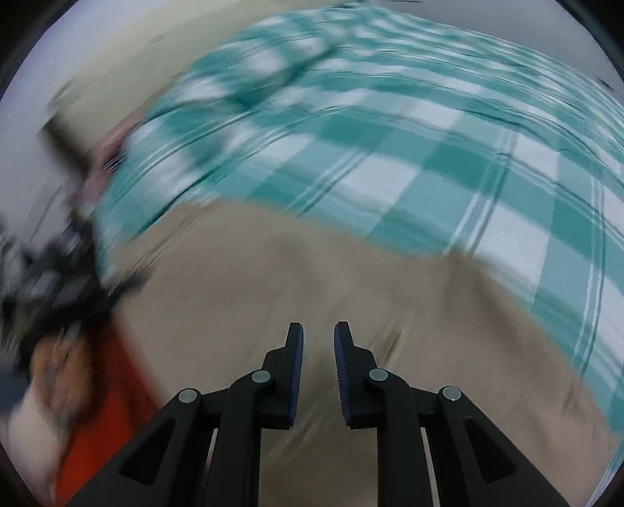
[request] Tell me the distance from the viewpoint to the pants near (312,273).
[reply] 19.8cm
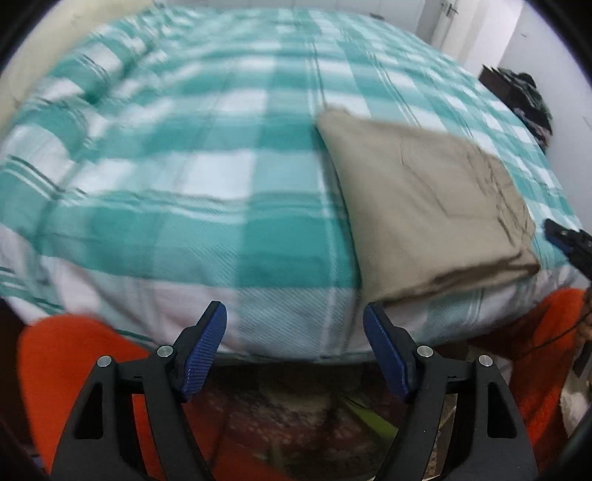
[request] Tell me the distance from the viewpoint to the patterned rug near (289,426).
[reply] 47.8cm
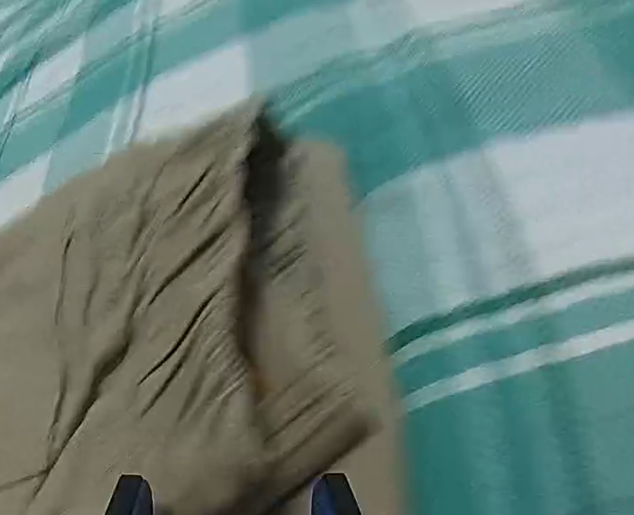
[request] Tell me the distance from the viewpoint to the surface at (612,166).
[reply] 17.7cm
